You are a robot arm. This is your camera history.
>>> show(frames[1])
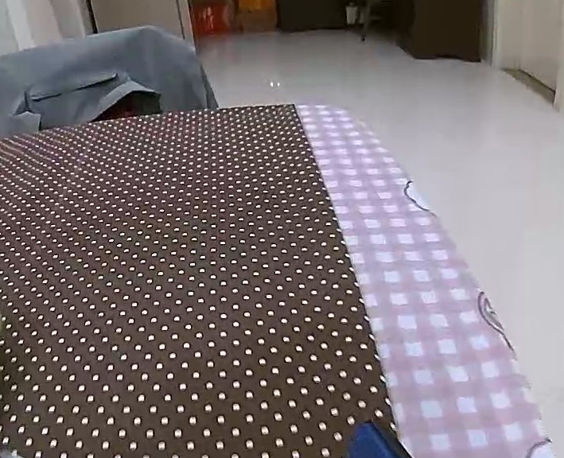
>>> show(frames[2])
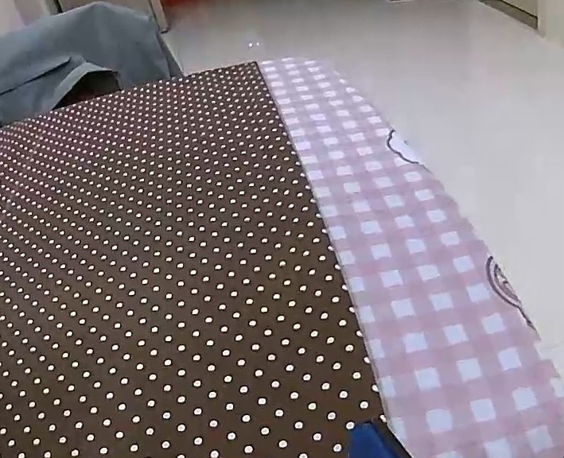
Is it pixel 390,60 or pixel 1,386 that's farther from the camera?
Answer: Pixel 390,60.
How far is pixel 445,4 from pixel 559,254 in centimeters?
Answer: Roughly 265.1 cm.
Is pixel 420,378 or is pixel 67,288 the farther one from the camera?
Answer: It would be pixel 67,288.
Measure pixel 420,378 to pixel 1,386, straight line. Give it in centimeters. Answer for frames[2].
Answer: Straight line: 23.5 cm.
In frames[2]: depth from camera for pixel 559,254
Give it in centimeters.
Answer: 129.4 cm, roughly.
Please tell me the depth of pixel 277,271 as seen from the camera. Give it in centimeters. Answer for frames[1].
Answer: Estimated at 36.6 cm.
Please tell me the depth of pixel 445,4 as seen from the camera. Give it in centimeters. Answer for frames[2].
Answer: About 326.9 cm from the camera.
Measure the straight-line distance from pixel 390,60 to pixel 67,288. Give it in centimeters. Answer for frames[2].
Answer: I get 243.3 cm.
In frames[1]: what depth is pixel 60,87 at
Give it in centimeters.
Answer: Roughly 82.6 cm.
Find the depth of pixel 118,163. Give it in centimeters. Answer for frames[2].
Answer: Roughly 43.2 cm.
